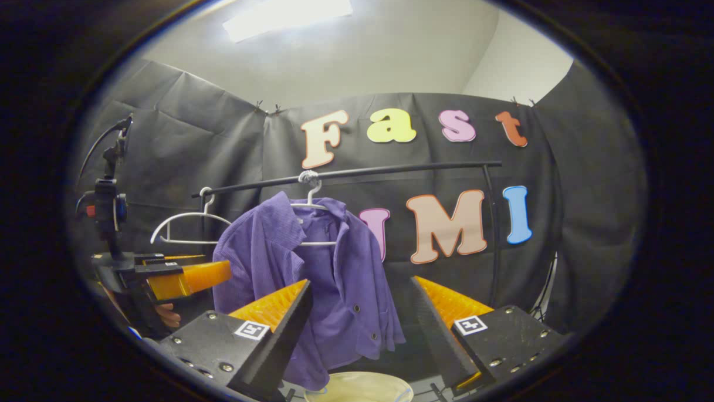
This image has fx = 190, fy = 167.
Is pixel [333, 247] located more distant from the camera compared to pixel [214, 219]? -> No
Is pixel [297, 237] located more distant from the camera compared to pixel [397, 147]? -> No
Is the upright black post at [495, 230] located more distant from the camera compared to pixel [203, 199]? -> No
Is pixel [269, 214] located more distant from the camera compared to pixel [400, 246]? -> No
